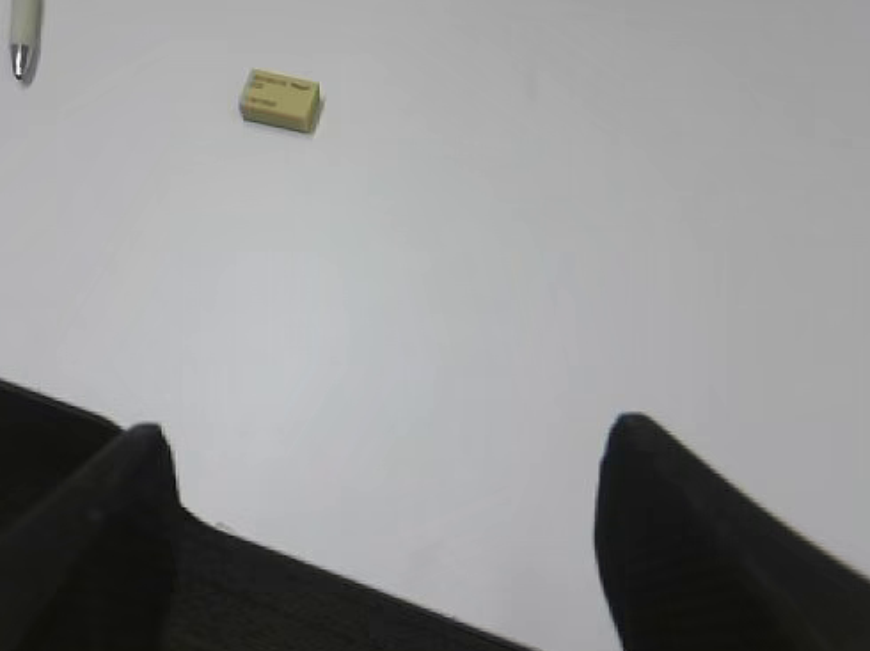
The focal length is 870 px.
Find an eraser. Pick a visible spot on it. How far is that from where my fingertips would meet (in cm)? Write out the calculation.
Where the fingertips would meet: pixel (392, 488), depth ≈ 12.1 cm
Eraser: pixel (277, 98), depth ≈ 38.4 cm
Forward = object depth − fingertip depth = 38.4 − 12.1 = 26.3 cm
Right of the fingertips ≈ -5.3 cm
Down from the fingertips ≈ -11.7 cm
Straight-line distance = √(forward² + right² + down²) = √(26.3² + (-5.3)² + (-11.7)²) = 29.3 cm
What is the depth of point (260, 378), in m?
0.339
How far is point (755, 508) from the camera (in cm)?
9.4
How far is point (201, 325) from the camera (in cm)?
34.9
